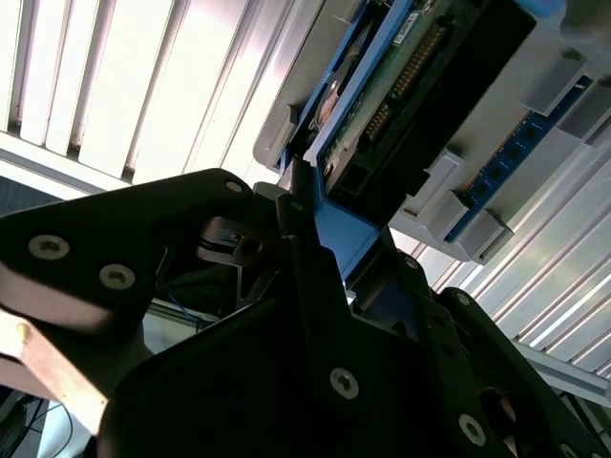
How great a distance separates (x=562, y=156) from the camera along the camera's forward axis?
0.909 feet

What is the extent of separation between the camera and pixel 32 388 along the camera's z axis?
71 mm

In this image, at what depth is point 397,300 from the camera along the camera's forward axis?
10.6 centimetres

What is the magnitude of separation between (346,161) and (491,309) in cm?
30.9

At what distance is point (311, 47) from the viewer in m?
0.24

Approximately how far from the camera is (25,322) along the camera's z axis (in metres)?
0.06

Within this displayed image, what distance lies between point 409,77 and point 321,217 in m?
0.05

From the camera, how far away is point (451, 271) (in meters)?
0.34

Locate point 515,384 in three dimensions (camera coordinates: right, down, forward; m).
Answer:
(0.051, 0.038, 0.090)

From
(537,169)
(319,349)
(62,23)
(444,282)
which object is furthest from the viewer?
(444,282)

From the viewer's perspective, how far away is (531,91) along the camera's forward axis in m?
0.25

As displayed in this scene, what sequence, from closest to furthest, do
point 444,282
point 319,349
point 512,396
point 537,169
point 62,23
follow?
point 319,349
point 512,396
point 62,23
point 537,169
point 444,282

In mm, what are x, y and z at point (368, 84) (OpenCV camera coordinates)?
(23, -50, 131)

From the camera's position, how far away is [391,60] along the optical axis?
118 mm

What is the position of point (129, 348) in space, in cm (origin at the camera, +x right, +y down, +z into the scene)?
(-3.0, 2.1, 6.5)

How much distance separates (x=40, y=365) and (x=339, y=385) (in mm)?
52

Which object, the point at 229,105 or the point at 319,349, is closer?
the point at 319,349

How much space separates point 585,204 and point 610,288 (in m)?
0.11

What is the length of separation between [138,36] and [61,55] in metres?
0.05

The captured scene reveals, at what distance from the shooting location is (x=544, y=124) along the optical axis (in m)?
0.24

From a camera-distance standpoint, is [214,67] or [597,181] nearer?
[214,67]

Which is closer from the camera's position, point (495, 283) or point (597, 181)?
point (597, 181)

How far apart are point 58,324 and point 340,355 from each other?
0.05m
